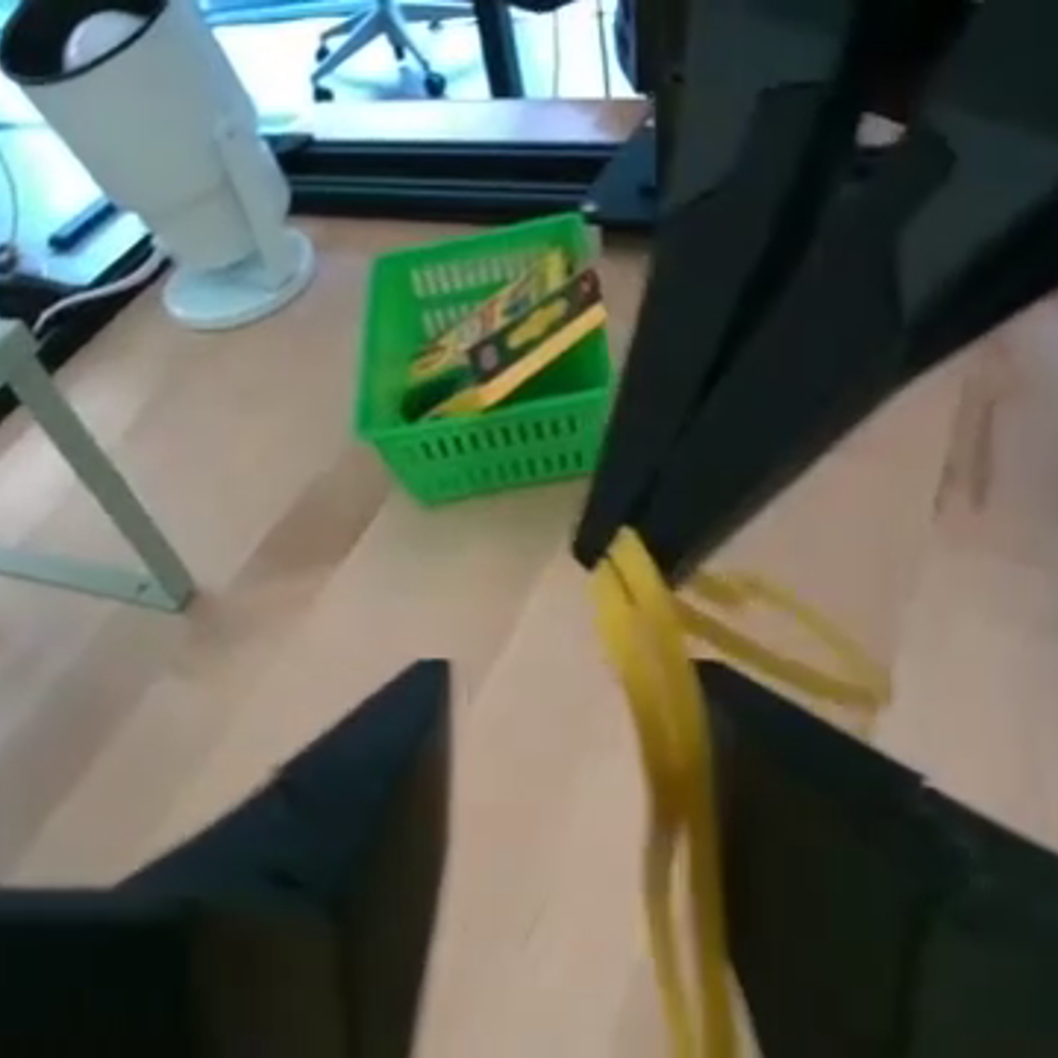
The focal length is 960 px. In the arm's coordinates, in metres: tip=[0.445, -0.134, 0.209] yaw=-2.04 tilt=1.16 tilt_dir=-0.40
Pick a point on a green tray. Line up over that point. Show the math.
Green tray: pixel (474, 442)
Where the gripper would land: below the picture
Gap right in the picture ≈ -0.039 m
Gap up in the picture ≈ 0.263 m
Picture right, in the arm's axes = (cos(yaw), sin(yaw)) = (cos(-2.04), sin(-2.04)) = (-0.452, -0.892)
Picture up, in the arm's axes = (-sin(yaw), cos(yaw)) = (0.892, -0.452)
Move = gap right × picture right + gap up × picture up = -0.039 × (-0.452, -0.892) + 0.263 × (0.892, -0.452) = (0.252, -0.084) m
Goal = tip + move = (0.445, -0.134) + (0.252, -0.084) = (0.697, -0.218) m
Length of the move = √(0.252² + (-0.084)²) = 0.266 m
Lined up before moving (within 0.02 m)? 0.266 ≥ 0.02, so no
